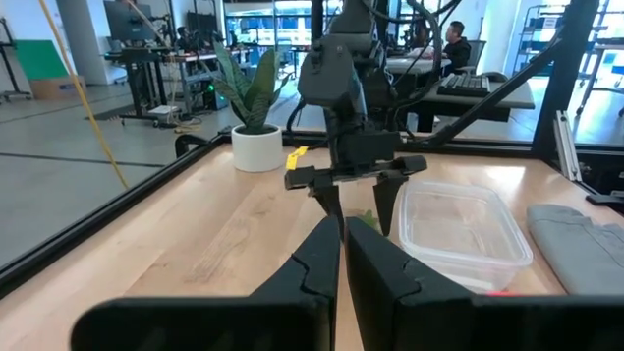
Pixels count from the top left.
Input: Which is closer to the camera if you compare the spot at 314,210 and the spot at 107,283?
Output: The spot at 107,283.
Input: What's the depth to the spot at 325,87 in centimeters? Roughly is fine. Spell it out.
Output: Thirty-three centimetres.
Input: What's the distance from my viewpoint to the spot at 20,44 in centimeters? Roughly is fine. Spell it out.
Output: Four hundred sixty-one centimetres.
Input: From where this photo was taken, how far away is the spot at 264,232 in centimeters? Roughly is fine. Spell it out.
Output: Forty-two centimetres.
